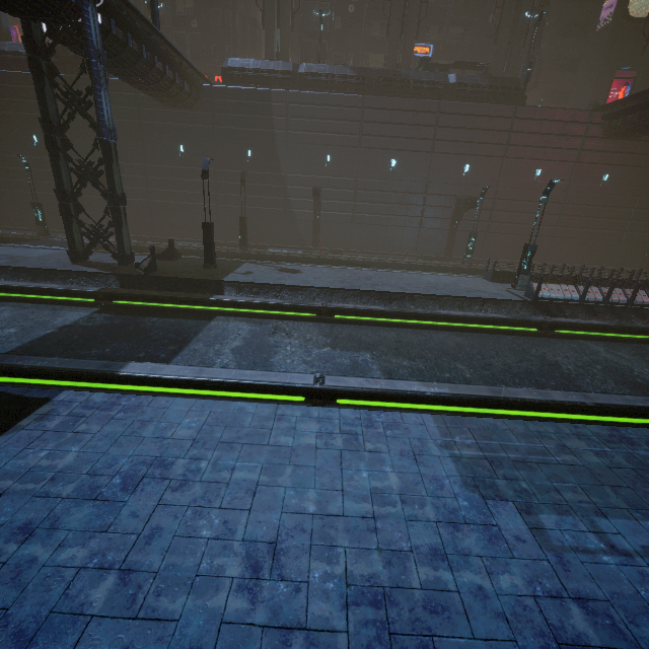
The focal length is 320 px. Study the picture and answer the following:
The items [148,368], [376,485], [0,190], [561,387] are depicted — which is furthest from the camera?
[0,190]

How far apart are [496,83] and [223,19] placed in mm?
27647

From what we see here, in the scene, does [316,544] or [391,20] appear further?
[391,20]

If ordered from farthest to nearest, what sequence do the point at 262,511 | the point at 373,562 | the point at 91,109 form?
1. the point at 91,109
2. the point at 262,511
3. the point at 373,562

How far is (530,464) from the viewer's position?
18.0 feet

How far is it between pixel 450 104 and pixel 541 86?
19.8 meters

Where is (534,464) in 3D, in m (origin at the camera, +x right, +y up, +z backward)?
(3.56, -2.38, -5.49)

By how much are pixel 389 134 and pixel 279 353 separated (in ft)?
76.6

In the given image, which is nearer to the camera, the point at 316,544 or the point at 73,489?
the point at 316,544

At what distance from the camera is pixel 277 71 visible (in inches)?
1004

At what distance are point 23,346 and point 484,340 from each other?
16823mm

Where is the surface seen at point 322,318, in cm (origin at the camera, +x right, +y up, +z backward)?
(-7, 25, -1452)

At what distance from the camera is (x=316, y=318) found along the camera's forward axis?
1444 cm

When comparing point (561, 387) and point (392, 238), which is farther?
point (392, 238)

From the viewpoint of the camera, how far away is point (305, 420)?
621 cm

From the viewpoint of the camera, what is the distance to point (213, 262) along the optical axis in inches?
707

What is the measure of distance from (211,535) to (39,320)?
13.2 meters

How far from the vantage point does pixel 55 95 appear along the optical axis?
47.9 feet

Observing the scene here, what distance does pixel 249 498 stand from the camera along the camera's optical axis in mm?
4527

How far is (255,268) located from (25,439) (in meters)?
14.9

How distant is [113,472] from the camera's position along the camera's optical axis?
15.8 feet

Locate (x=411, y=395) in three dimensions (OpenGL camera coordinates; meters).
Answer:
(2.16, -1.78, -8.07)

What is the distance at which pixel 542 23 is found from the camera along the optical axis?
3142 centimetres
